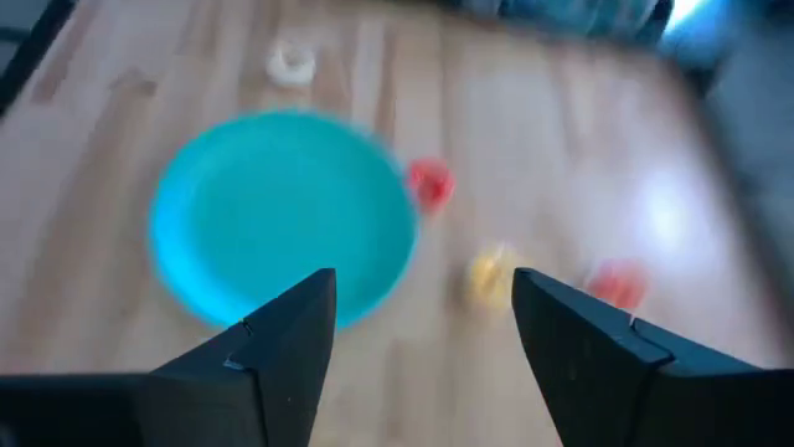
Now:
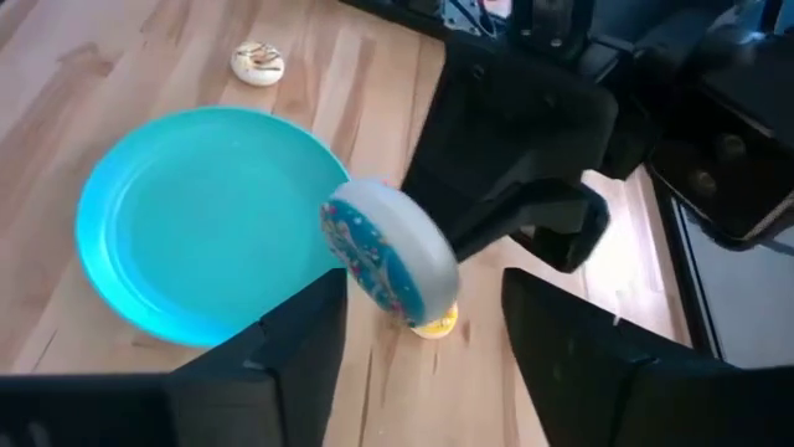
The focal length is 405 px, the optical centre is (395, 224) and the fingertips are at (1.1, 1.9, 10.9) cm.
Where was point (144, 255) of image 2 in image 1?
[213, 249]
